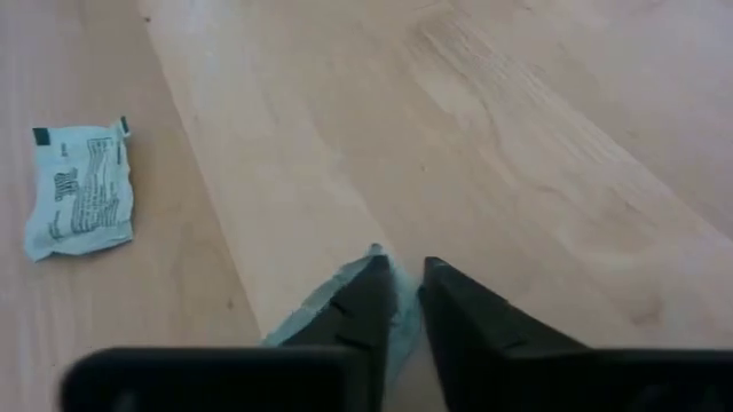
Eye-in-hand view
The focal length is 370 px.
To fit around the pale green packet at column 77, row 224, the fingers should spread 3.2 cm.
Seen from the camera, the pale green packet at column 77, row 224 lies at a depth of 12.3 cm.
